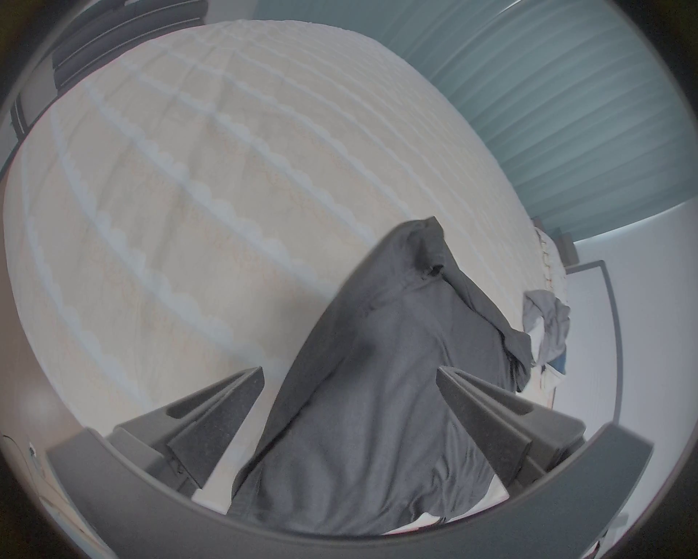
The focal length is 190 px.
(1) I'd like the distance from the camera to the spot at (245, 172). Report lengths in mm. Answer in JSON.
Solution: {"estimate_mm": 143}
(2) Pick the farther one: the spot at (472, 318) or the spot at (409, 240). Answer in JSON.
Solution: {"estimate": "spot at (472, 318)"}
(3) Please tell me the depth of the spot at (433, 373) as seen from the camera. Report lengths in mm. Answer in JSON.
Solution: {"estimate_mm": 194}
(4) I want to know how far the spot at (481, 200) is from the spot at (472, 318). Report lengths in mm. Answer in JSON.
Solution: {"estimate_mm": 333}
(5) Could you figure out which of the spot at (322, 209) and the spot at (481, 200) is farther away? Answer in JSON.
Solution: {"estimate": "spot at (481, 200)"}
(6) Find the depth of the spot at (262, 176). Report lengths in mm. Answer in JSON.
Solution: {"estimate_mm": 150}
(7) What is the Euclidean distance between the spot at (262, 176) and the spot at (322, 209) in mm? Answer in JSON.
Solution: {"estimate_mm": 64}
